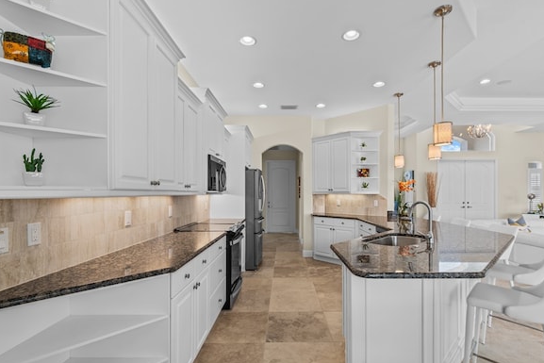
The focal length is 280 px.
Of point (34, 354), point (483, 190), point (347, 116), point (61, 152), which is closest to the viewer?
point (34, 354)

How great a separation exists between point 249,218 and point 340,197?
2109 millimetres

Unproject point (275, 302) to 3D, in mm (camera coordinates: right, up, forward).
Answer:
(49, -1483, 3380)

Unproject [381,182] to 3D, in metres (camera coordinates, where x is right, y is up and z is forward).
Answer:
(2.10, -0.02, 5.26)

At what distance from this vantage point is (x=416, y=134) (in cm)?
747

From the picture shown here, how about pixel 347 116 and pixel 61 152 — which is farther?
pixel 347 116

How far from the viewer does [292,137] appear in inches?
228

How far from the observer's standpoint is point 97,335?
1.45 m

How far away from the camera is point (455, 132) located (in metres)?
7.79

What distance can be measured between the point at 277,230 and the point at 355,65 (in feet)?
20.5

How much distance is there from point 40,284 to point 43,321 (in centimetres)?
25

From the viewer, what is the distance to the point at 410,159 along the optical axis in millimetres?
7778

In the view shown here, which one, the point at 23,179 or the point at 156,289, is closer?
the point at 23,179

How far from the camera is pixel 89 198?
1889 millimetres

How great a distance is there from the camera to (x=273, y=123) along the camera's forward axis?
5806 millimetres

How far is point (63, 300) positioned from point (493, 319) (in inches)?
153

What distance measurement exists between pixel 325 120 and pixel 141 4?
15.2ft

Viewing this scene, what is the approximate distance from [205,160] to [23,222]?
6.09 feet

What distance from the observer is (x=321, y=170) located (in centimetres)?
567

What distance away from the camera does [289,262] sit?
5.27m

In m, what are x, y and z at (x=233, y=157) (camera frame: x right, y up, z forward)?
(-0.65, 0.40, 4.66)

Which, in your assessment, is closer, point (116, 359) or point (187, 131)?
point (116, 359)

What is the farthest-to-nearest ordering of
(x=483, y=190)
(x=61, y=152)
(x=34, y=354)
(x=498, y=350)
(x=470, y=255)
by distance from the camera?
(x=483, y=190) → (x=498, y=350) → (x=470, y=255) → (x=61, y=152) → (x=34, y=354)
